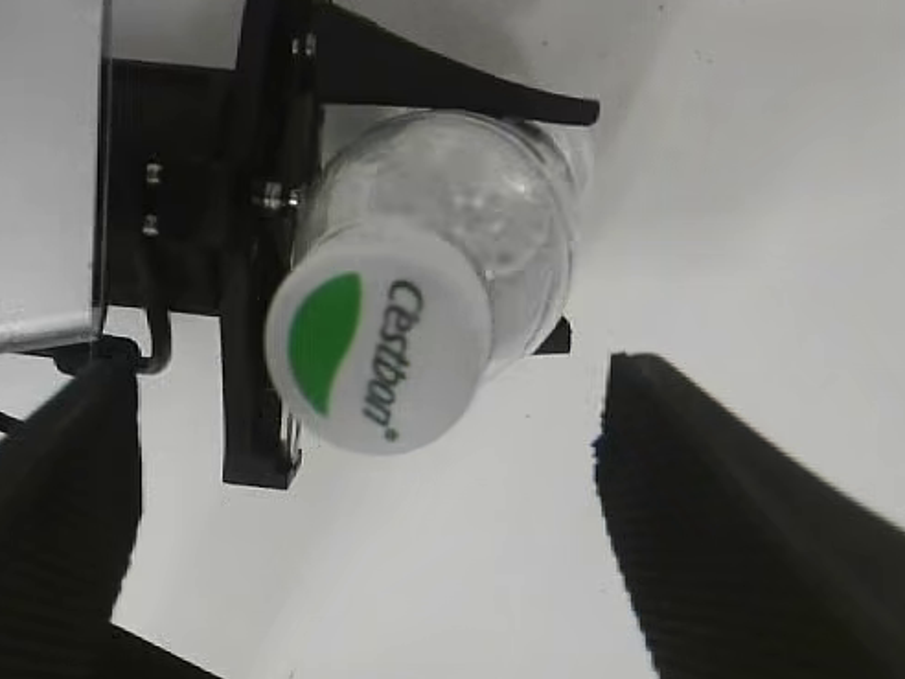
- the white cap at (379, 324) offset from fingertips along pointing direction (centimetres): 0.6
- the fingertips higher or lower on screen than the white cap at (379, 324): lower
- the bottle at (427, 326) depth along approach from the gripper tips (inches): 0.2
